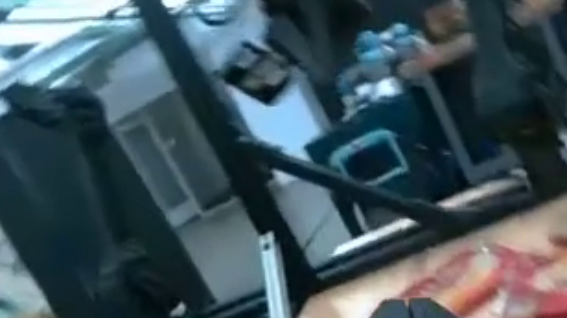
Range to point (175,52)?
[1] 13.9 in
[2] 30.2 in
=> 2
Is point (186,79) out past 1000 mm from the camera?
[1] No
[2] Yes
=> 1
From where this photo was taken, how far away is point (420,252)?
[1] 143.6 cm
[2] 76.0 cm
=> 2
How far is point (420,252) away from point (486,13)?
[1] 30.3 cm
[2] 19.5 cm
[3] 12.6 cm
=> 1
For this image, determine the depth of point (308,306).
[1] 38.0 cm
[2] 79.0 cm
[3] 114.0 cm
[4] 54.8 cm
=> 2
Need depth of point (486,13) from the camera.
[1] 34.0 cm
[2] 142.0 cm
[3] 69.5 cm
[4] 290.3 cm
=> 3
